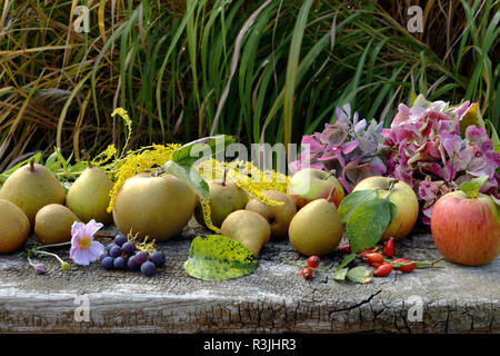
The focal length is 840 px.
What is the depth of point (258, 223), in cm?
91.7
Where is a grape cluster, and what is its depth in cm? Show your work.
Position in the image: (130, 257)
Opposite edges: (103, 253), (162, 264)
Span in the image = √((162 − 103)² + (264 − 253)²) = 60 px
Physical span ≈ 6.2 cm
Distance from the camera = focal length × physical span / span in the image = 840 × 6.2 / 60 = 86.8 cm
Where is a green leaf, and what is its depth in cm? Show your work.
Position in the image: (219, 258)
Opposite edges: (189, 257), (256, 260)
Span in the image = √((256 − 189)² + (260 − 257)²) = 67 px
Physical span ≈ 6.9 cm
Distance from the camera = focal length × physical span / span in the image = 840 × 6.9 / 67 = 86.5 cm
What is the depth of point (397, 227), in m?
0.947
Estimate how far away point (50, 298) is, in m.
0.799
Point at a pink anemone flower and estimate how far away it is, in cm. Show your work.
Position in the image: (85, 243)
Opposite edges: (83, 265), (86, 224)
Span in the image = √((86 − 83)² + (265 − 224)²) = 41 px
Physical span ≈ 4.3 cm
Distance from the camera = focal length × physical span / span in the image = 840 × 4.3 / 41 = 88.1 cm
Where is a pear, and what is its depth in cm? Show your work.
Position in the image: (153, 206)
Opposite edges: (113, 210), (195, 203)
Span in the image = √((195 − 113)² + (210 − 203)²) = 82 px
Physical span ≈ 9.0 cm
Distance from the camera = focal length × physical span / span in the image = 840 × 9.0 / 82 = 92.2 cm
